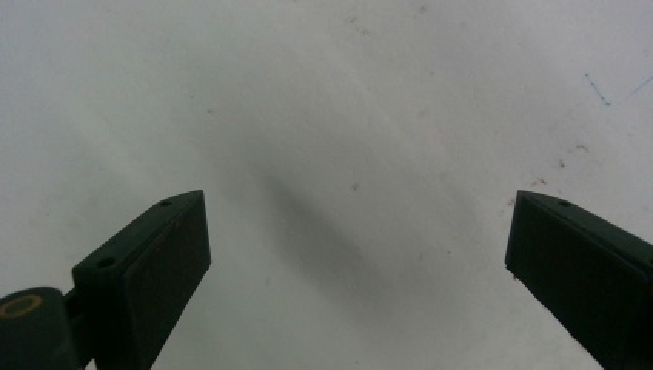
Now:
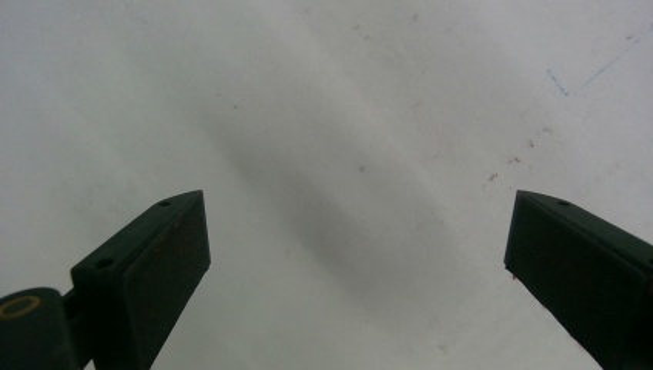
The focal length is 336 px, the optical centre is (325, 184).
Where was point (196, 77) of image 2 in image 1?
[165, 76]
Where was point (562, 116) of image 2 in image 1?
[602, 130]
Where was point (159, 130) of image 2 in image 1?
[123, 136]
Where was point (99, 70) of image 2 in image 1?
[57, 65]
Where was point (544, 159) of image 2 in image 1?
[577, 182]
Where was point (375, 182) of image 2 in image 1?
[370, 203]
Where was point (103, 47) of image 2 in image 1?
[62, 39]
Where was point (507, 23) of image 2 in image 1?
[536, 17]
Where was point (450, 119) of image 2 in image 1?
[463, 131]
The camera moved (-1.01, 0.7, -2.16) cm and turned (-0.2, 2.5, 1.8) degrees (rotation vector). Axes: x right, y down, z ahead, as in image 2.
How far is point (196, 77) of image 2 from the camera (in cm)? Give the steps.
Match in image 1: (165, 76)
Lens distortion: small
With the camera's turn undone = (165, 76) rotated by (0.2, -2.5, -1.8) degrees = (143, 78)
Parallax in x = 143 − 196 = -53 px
Pixels from centre = 143 − 325 = -182 px
Depth = (focal length × move right − pixels from centre × move ahead) ÷ parallax = (336 × (-1.01) − (-182) × (-2.16)) ÷ (-53) = (-339.36 − 393.12) ÷ (-53) = -732.48 ÷ (-53) = 13.8 cm
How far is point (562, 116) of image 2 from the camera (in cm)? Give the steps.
Match in image 1: (602, 130)
Lens distortion: small
With the camera's turn undone = (602, 130) rotated by (0.2, -2.5, -1.8) degrees = (577, 122)
Parallax in x = 577 − 562 = 15 px
Pixels from centre = 577 − 325 = 252 px
Depth = (focal length × move right − pixels from centre × move ahead) ÷ parallax = (336 × (-1.01) − 252 × (-2.16)) ÷ 15 = (-339.36 − (-544.32)) ÷ 15 = 204.96 ÷ 15 = 13.7 cm
